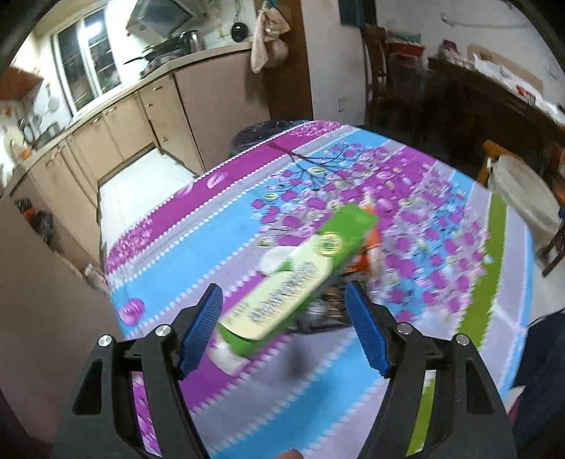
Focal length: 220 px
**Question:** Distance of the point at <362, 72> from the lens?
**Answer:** 45.2 inches

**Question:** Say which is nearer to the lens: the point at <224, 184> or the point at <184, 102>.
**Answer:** the point at <224, 184>

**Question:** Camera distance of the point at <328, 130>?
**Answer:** 17.9 inches

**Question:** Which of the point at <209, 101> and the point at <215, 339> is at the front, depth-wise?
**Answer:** the point at <215, 339>

